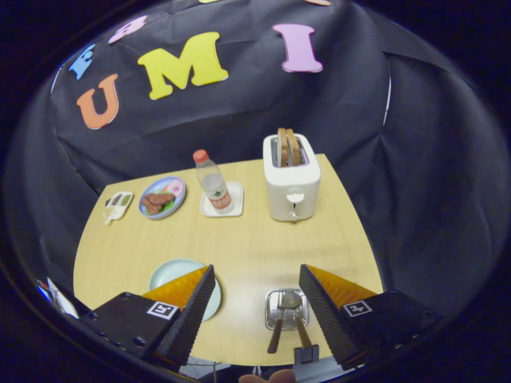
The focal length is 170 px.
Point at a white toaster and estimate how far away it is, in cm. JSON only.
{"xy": [292, 181], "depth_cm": 33.7}
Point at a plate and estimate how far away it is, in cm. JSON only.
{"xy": [176, 267], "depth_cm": 36.5}
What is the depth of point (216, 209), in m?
0.48
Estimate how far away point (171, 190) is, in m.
0.57
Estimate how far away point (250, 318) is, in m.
0.27
